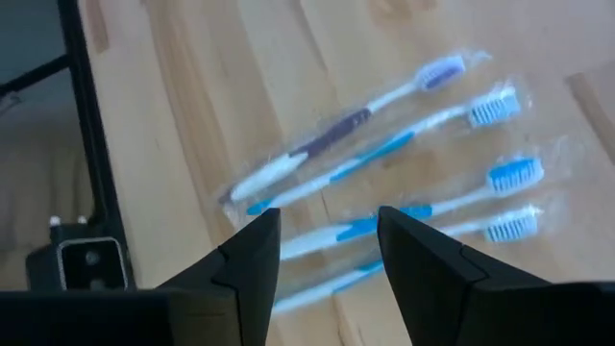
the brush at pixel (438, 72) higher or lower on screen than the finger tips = higher
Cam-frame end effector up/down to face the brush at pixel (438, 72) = up
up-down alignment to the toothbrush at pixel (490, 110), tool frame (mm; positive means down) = -24
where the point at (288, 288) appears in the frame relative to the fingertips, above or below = below
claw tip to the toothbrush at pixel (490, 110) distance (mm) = 138
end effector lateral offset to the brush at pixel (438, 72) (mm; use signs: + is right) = 72
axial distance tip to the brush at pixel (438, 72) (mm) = 106
